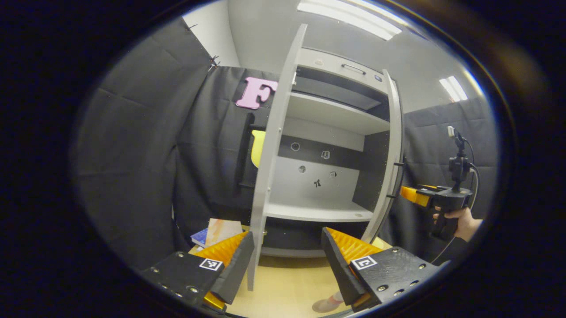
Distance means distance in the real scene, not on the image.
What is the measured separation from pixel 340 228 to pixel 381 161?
50.1 centimetres

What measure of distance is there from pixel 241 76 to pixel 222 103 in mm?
338

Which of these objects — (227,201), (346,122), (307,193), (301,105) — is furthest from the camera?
(227,201)

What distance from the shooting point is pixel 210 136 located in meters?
0.867

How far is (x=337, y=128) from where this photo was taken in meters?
0.706

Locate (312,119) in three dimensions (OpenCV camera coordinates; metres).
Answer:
(0.143, -0.238, 0.652)

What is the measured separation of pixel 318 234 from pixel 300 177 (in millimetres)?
372

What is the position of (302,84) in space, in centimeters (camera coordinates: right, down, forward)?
(9.1, -42.3, 57.9)

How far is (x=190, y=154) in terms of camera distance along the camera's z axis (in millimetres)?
828

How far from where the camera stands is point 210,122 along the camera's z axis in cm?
87.0

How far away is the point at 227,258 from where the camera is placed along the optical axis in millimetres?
82

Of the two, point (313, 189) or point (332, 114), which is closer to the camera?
point (332, 114)

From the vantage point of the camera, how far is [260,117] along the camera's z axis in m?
0.997

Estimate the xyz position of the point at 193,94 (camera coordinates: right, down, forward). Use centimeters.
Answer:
(-69.1, -58.9, 81.5)

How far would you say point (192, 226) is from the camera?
0.813 metres

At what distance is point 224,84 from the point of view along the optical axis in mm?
906

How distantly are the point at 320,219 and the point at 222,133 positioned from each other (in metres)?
0.837

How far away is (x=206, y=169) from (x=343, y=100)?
978mm

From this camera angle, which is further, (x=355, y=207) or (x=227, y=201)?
(x=227, y=201)

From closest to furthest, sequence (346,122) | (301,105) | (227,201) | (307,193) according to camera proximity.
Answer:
(301,105) → (346,122) → (307,193) → (227,201)

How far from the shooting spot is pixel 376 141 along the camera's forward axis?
617mm

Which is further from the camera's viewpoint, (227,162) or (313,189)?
(227,162)

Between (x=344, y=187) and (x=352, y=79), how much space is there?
62.4cm
